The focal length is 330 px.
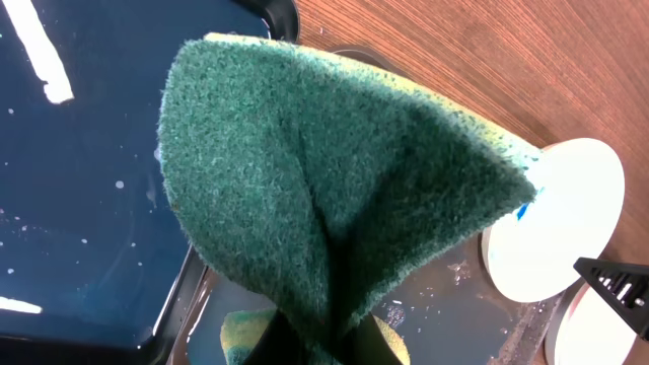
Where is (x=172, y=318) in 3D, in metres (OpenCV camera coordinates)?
(-0.110, 0.098, 0.237)

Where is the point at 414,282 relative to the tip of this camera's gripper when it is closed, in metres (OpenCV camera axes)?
(0.089, 0.063, 0.227)

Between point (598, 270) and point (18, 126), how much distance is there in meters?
0.500

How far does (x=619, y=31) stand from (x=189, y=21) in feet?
1.542

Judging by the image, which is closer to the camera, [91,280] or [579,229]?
[91,280]

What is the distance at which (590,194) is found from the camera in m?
0.382

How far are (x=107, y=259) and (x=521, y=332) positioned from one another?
0.445 meters

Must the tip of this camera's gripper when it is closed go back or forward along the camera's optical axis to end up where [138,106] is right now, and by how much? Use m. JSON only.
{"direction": "forward", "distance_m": 0.116}

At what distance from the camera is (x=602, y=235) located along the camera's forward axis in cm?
39.4

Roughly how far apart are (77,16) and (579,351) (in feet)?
2.106

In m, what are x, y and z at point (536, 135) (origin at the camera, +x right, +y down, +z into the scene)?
(0.232, -0.053, 0.357)

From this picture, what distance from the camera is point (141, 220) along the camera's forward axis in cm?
22.2

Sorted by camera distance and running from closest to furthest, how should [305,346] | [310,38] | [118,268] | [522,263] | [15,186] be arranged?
[305,346], [15,186], [118,268], [310,38], [522,263]

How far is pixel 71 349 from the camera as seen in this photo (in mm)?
216

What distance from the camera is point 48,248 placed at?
0.672 ft

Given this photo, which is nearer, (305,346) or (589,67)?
(305,346)

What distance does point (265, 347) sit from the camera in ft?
0.201

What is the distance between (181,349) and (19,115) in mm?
186

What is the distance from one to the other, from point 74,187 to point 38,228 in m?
0.033

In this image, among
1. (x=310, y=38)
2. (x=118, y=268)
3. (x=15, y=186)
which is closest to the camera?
(x=15, y=186)

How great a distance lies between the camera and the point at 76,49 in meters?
0.195

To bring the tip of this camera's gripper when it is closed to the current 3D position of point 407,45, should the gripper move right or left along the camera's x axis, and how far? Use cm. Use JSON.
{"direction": "right", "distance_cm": 7.1}

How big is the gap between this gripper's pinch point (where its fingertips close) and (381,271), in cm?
3.1

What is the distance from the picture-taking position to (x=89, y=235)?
0.696 ft

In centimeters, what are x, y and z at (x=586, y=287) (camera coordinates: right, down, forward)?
(33.7, 13.4, 41.9)

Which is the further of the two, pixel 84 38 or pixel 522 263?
pixel 522 263

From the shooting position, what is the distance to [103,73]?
20.2 centimetres
